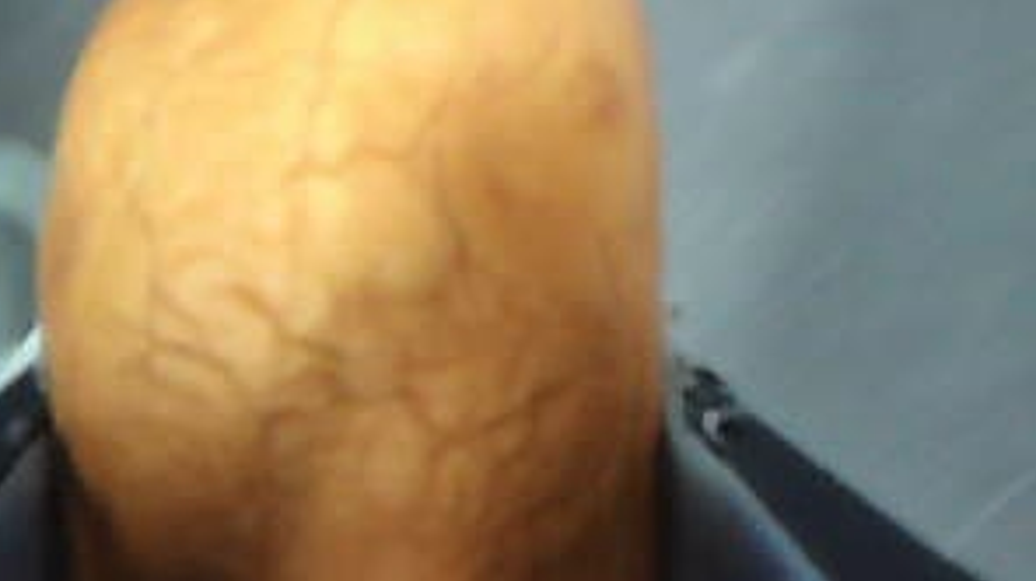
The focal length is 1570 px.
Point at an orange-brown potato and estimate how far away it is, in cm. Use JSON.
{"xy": [355, 236], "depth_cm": 10.4}
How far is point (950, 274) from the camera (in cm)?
57.2
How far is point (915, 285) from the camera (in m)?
0.569
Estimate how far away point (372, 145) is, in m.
0.105
